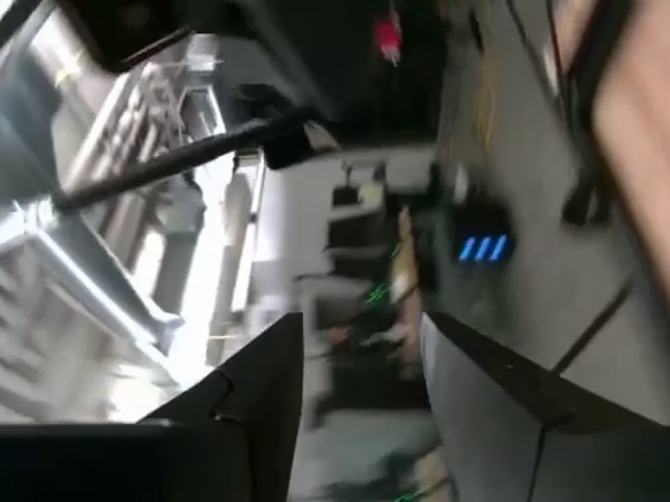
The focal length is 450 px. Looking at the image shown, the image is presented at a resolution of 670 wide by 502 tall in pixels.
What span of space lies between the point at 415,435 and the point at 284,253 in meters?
2.159

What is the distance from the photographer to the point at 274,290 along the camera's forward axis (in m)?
4.515

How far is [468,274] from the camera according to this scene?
406.7cm

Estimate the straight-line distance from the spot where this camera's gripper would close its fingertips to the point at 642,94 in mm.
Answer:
532

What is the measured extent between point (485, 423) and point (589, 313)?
2.728 metres

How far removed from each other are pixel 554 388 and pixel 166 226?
4.337 metres

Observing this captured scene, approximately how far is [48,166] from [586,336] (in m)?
2.943

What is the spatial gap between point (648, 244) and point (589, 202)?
3.99 inches

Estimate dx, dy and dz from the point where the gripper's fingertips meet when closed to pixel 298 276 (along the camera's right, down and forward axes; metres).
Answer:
(-0.385, 0.241, 4.457)

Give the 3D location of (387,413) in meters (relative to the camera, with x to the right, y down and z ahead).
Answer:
(0.454, 1.418, 3.928)

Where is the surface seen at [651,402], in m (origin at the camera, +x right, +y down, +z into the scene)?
(1.341, 0.643, 1.912)

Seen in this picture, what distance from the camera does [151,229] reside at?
12.924ft

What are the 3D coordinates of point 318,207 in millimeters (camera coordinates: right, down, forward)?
(-178, -475, 4917)

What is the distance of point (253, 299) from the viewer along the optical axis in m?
4.473

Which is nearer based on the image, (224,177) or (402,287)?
(402,287)

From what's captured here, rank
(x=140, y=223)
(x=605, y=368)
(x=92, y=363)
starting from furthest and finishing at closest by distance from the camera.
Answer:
(x=140, y=223)
(x=92, y=363)
(x=605, y=368)

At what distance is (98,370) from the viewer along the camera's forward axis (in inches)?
117.08

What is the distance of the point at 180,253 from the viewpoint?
4097 millimetres

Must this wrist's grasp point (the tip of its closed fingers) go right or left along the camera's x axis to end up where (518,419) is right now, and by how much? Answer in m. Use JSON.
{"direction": "right", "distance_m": 0.018}

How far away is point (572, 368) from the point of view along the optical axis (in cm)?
263.5

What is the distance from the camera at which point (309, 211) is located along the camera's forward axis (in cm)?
490.9

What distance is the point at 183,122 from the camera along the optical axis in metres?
4.260

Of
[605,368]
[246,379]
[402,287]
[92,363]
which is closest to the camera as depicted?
[246,379]

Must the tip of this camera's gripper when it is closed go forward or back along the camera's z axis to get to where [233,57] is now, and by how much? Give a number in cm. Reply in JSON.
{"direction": "forward", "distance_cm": 4.5}

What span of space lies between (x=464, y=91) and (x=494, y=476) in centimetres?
520.5

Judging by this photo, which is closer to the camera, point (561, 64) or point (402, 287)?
point (561, 64)

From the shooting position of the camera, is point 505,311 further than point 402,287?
No
